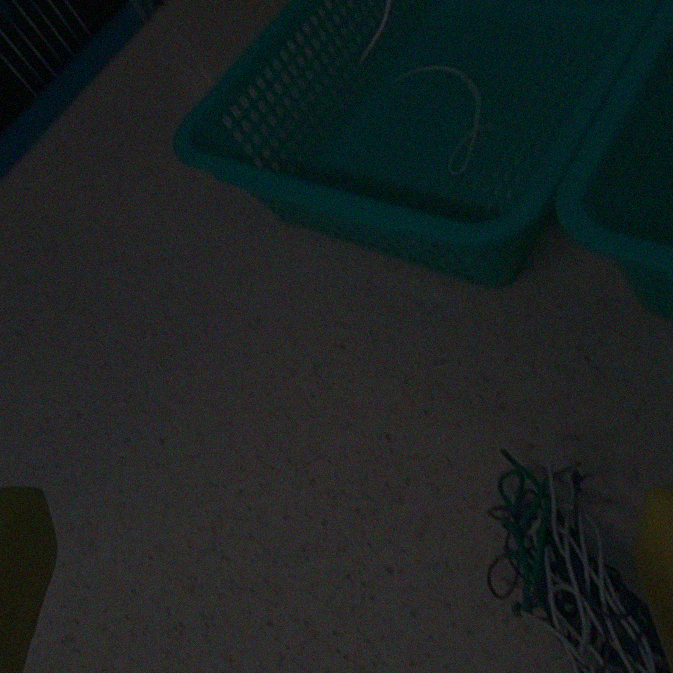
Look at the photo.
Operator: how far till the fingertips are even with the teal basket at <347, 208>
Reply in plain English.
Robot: About 27.4 centimeters along the axis.
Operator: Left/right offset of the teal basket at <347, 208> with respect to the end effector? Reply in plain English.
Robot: About 0.6 centimeters right.
